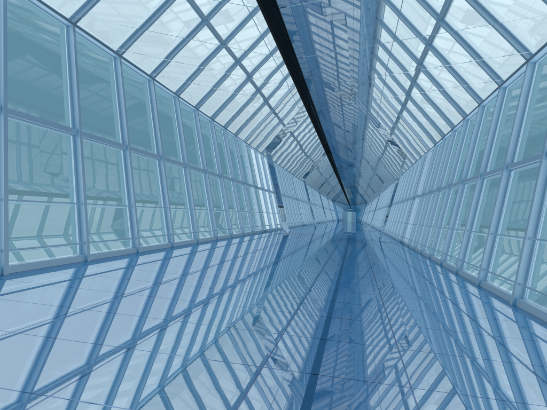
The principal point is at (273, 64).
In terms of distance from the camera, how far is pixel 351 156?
20.9 meters

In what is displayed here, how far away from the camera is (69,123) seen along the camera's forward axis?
39983mm

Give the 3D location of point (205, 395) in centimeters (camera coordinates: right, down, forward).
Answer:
(-39, 194, 264)

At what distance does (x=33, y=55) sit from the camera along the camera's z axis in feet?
148

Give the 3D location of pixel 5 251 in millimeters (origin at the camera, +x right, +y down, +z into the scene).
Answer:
(-3601, 2515, 6079)

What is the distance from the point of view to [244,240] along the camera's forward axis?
15941 millimetres

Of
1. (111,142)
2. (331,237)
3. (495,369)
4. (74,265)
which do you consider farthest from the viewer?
(331,237)

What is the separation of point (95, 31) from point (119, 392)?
7.91 meters

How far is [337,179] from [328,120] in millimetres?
21747

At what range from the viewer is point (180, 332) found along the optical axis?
12.8ft

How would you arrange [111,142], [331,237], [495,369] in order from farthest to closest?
[331,237]
[111,142]
[495,369]

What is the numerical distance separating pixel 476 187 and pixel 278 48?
671cm

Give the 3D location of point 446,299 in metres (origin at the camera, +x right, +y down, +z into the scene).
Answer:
(2.56, 3.47, 6.67)

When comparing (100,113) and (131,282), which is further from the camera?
(100,113)

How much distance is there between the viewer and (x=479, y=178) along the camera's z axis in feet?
35.7

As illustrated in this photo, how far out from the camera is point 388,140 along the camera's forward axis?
17.8 metres

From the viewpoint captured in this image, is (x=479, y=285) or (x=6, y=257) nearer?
(x=6, y=257)

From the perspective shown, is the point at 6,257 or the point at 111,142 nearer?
the point at 6,257

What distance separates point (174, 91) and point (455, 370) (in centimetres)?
1176

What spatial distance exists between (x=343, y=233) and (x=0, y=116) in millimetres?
26146

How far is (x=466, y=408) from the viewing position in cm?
274

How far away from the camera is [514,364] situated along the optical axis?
145 inches

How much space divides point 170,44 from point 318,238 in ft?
50.3
